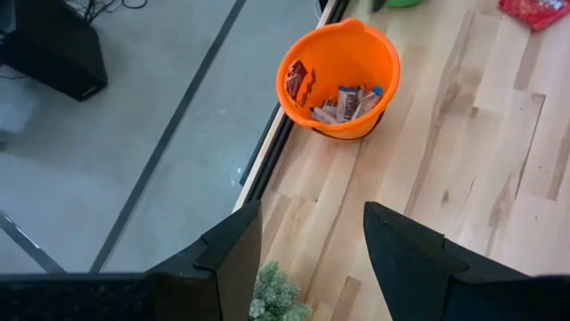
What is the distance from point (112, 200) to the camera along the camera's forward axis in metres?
1.731

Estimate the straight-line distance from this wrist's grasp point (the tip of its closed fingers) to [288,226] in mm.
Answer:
390

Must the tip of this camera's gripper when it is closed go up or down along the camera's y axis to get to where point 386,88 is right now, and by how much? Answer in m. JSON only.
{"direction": "up", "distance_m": 0.129}

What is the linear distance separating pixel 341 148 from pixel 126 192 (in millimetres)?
1623

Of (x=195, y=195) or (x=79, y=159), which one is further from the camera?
(x=79, y=159)

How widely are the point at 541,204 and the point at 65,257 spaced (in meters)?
2.201

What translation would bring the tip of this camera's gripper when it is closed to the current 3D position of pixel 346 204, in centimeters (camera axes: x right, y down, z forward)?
(8.7, 4.8, 36.1)

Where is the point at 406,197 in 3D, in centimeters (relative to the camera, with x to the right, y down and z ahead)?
(18.5, 5.3, 44.7)

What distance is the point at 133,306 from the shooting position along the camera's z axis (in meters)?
0.036

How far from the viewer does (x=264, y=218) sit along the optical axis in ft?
1.661

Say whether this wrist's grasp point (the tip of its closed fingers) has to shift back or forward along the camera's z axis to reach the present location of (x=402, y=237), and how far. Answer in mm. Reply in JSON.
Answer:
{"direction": "back", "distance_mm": 33}

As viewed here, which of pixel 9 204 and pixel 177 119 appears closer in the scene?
pixel 177 119

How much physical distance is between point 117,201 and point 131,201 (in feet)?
0.364

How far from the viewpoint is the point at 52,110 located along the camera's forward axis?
2.157 metres

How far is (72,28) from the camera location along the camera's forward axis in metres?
1.973

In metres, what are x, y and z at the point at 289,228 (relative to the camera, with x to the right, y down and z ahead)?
(0.004, 0.110, 0.488)

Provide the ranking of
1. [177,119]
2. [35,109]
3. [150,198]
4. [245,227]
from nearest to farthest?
1. [245,227]
2. [150,198]
3. [177,119]
4. [35,109]

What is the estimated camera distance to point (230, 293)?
0.217 feet

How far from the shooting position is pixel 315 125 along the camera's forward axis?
371mm

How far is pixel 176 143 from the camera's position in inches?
67.02

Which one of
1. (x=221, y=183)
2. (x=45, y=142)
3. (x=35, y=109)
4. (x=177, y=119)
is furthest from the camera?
(x=35, y=109)

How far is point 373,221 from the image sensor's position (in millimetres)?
95

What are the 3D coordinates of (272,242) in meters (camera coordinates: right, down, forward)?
(-0.025, 0.133, 0.490)

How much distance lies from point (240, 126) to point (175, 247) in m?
0.729

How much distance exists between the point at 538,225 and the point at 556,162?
0.093 metres

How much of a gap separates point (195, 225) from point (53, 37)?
1459mm

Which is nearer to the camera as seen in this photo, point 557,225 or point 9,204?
point 557,225
